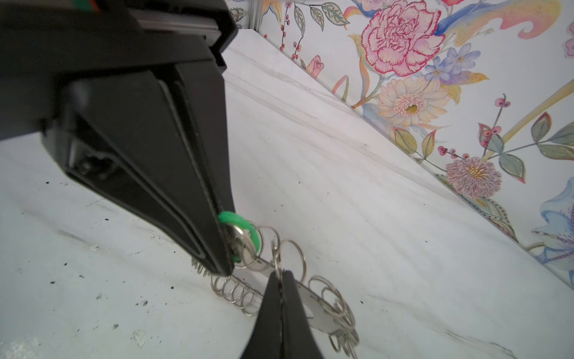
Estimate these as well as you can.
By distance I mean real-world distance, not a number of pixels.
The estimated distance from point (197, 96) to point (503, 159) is 54.5 cm.
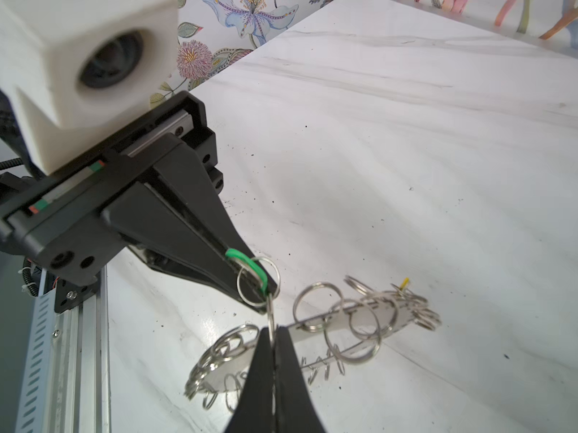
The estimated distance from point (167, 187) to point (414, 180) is 29.4 cm.
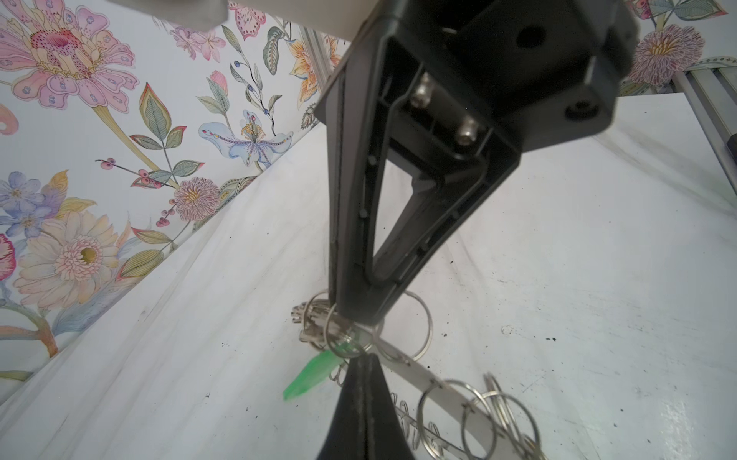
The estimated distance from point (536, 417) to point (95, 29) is 67.9 cm.
